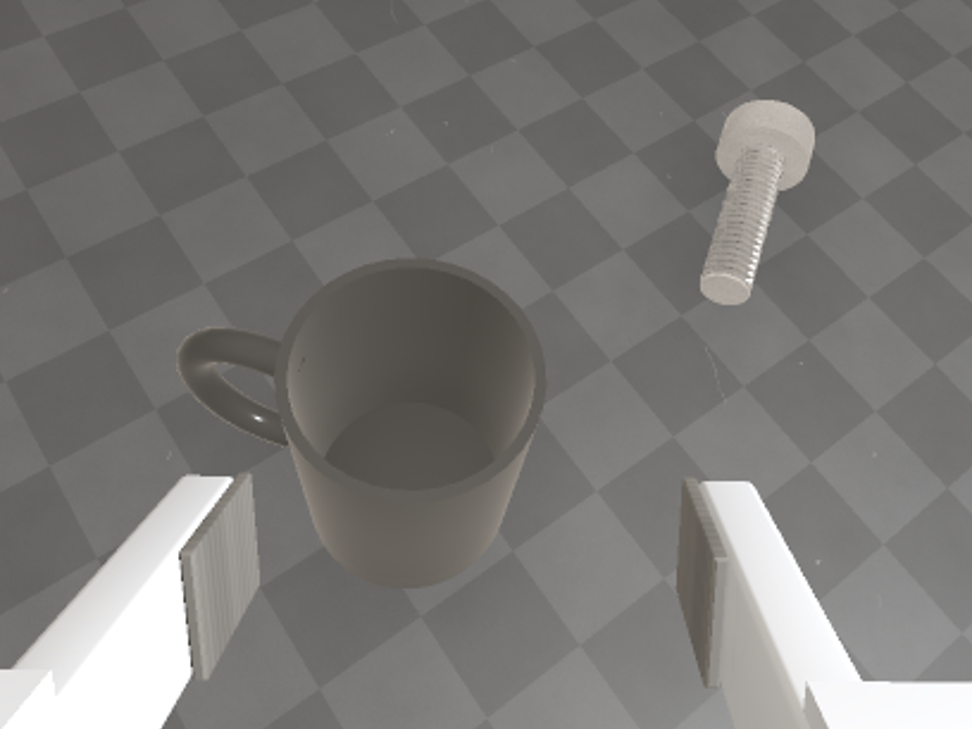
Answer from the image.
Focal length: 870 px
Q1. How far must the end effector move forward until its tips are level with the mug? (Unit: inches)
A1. approx. 6in

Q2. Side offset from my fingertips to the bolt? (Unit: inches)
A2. right by 4in

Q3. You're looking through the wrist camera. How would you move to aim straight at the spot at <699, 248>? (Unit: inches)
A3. right by 3in and up by 0in

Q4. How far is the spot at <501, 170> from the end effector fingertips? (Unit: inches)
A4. approx. 9in

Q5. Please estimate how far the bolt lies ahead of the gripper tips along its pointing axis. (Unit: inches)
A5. approx. 8in

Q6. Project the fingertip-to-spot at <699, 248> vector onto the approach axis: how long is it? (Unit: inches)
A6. approx. 9in

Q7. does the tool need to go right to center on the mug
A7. nope

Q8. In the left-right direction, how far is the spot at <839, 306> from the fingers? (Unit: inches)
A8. right by 5in

